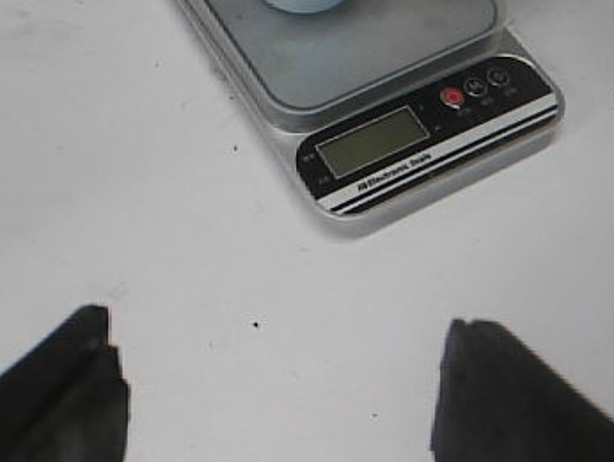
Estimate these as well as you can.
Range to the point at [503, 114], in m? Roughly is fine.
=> 0.44
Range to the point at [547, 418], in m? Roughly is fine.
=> 0.09
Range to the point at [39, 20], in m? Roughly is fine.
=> 0.47
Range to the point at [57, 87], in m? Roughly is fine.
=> 0.45
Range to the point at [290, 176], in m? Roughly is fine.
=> 0.42
